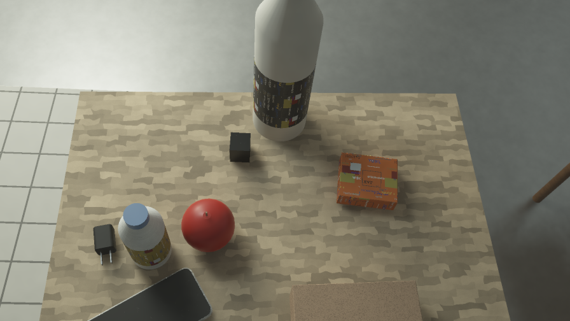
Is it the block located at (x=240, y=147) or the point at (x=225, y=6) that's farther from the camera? The point at (x=225, y=6).
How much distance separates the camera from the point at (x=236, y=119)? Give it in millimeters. 881 mm.
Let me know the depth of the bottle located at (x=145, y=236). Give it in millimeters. 667 mm.
